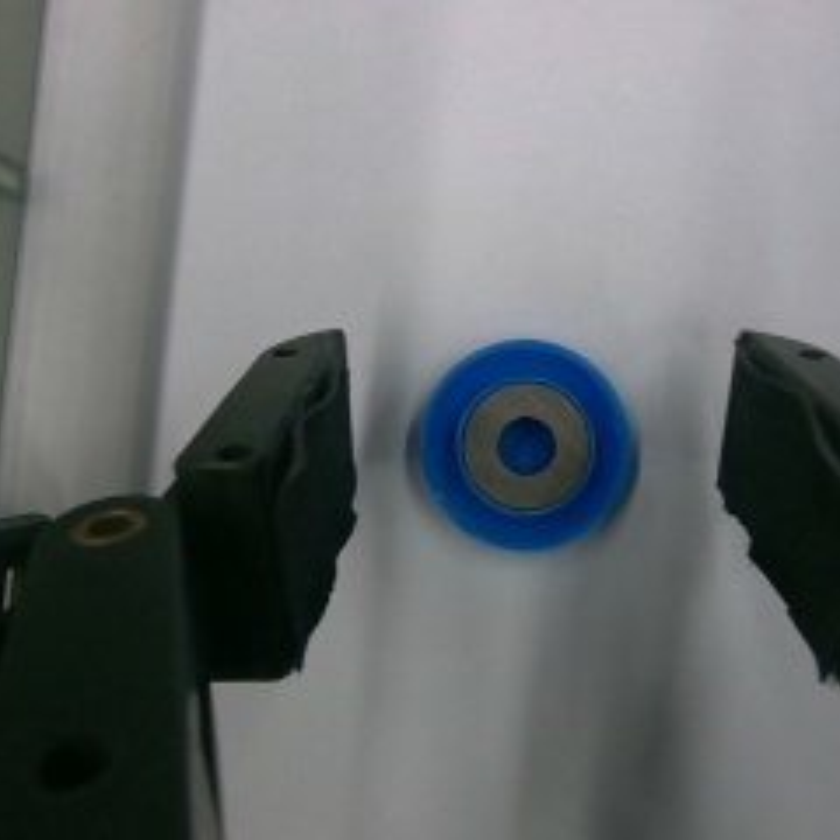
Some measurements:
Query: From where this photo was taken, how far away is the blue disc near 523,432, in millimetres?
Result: Approx. 111 millimetres
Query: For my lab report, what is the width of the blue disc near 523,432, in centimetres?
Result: Approx. 3.0 centimetres
